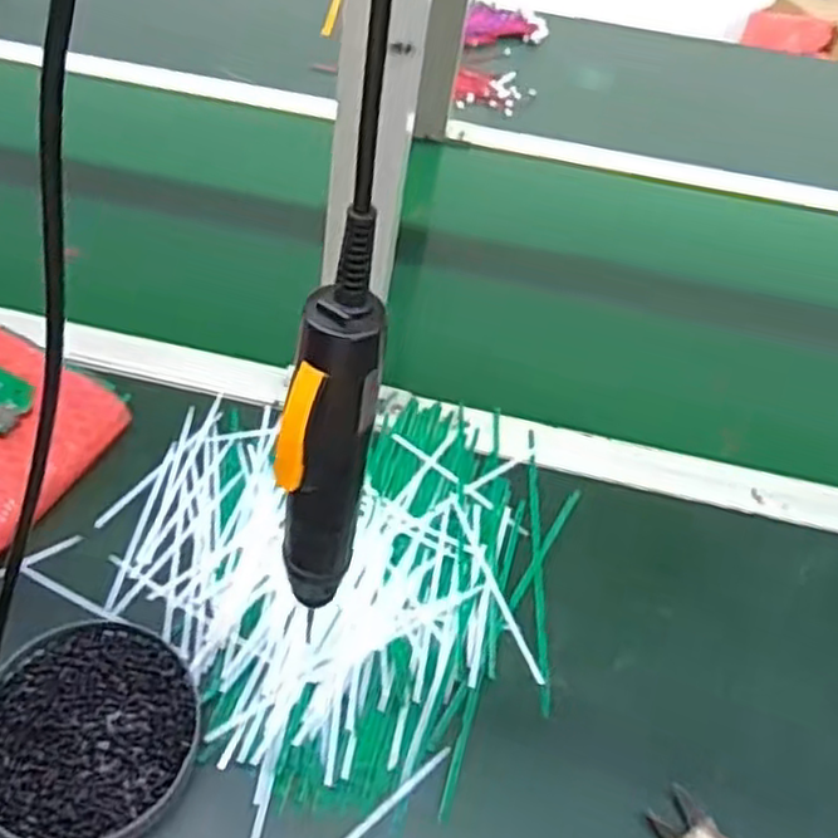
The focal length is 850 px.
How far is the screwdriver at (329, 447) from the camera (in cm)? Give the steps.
Opposite edges: (368, 291), (315, 609)
Physical size parallel to the image plane ≈ 13.5 cm
Size in the image = √((368 - 315)² + (609 - 291)²) = 322 px
Depth = focal length × physical size / size in the image = 850 × 13.5 / 322 = 35.6 cm
